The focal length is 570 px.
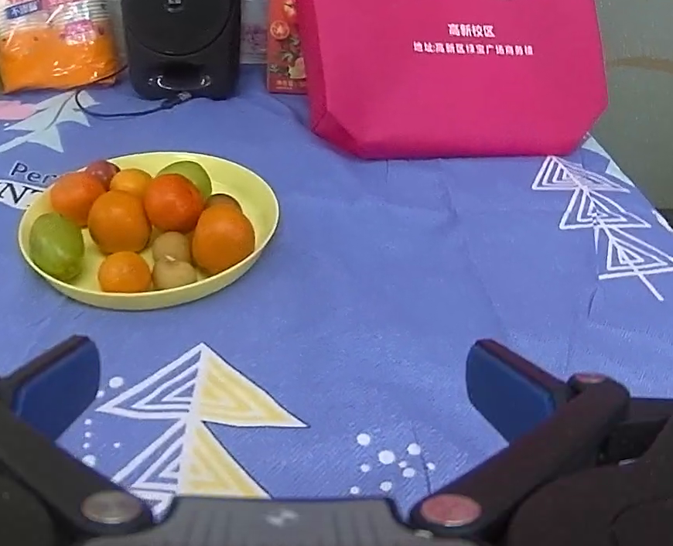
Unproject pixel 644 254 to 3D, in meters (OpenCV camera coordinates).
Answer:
(0.243, -0.008, 0.408)

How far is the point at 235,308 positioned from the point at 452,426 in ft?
0.476

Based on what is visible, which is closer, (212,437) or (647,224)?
(212,437)

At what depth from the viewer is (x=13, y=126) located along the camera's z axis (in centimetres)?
52.1

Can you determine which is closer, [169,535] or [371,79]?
[169,535]

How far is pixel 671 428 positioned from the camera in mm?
72

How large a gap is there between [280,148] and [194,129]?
95 millimetres

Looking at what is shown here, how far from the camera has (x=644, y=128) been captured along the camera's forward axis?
78.5 centimetres

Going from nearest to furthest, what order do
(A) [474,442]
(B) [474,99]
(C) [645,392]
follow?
(A) [474,442] → (C) [645,392] → (B) [474,99]

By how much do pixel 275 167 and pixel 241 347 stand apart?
0.701 feet

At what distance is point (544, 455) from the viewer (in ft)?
0.233

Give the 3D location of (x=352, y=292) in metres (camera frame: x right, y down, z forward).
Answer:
(0.010, 0.012, 0.358)

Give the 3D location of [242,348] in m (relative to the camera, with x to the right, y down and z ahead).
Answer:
(-0.050, 0.041, 0.309)

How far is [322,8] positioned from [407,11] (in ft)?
0.271

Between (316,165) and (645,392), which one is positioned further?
(316,165)

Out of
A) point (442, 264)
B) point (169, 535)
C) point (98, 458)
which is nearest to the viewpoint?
point (169, 535)

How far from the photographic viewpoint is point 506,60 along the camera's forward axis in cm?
51.4

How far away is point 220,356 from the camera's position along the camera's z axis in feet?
0.991

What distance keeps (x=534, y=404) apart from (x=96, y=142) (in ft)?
1.645

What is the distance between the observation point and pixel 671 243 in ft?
1.374

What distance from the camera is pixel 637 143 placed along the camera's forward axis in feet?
2.616

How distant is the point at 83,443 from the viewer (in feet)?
0.801

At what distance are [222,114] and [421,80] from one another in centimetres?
20.2
